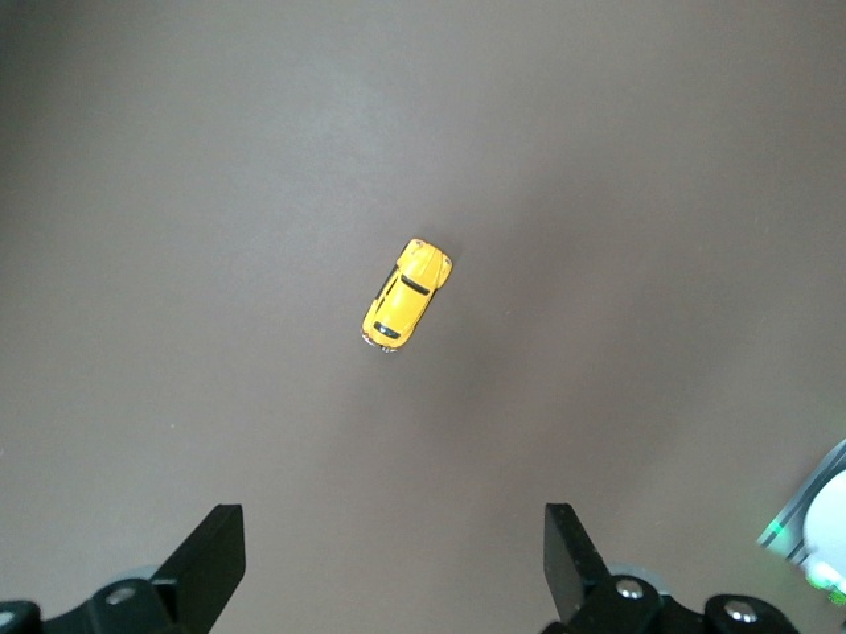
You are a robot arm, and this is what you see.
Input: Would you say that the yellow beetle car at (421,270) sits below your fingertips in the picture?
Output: No.
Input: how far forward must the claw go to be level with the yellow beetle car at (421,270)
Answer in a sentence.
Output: The gripper's remaining advance to be level with the yellow beetle car at (421,270) is 30.3 centimeters.
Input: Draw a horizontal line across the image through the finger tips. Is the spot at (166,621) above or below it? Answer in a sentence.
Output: In the image, the spot at (166,621) is below the finger tips.
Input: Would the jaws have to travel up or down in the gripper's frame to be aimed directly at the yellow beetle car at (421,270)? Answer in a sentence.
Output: For pointing at the yellow beetle car at (421,270), the required vertical shift in the tool frame is up.
